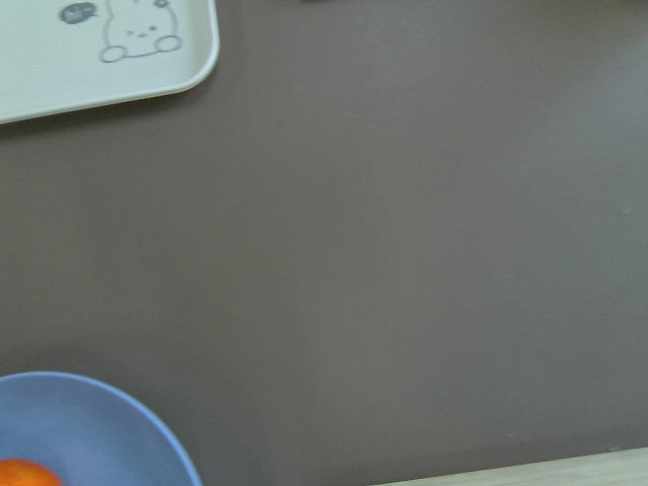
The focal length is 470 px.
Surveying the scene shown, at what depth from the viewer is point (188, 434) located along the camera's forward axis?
0.297 metres

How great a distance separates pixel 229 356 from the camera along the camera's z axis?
300mm

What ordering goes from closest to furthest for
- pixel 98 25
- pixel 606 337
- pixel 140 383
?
pixel 606 337 < pixel 140 383 < pixel 98 25

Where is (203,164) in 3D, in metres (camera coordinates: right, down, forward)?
(-0.082, -0.052, 0.316)

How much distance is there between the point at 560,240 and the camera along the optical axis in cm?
28.7

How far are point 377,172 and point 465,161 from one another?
5.6cm

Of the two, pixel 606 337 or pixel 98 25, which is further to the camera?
pixel 98 25

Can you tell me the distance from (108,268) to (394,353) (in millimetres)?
195

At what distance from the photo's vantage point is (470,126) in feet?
0.980

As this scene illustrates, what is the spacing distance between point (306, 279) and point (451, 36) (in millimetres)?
185

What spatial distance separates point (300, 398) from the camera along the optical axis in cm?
29.3

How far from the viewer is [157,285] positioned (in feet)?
1.009

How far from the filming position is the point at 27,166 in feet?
1.057

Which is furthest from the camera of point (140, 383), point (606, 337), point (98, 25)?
point (98, 25)

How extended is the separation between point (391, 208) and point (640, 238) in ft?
0.498

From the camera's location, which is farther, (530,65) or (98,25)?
(98,25)

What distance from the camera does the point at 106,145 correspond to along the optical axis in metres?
0.320

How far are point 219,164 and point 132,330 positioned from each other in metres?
0.124

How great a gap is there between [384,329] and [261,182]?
12.4 centimetres

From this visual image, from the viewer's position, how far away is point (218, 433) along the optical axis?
0.296 metres

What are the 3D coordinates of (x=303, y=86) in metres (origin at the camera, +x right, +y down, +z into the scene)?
(-0.014, -0.103, 0.311)

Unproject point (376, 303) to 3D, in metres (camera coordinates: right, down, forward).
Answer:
(0.033, 0.039, 0.294)
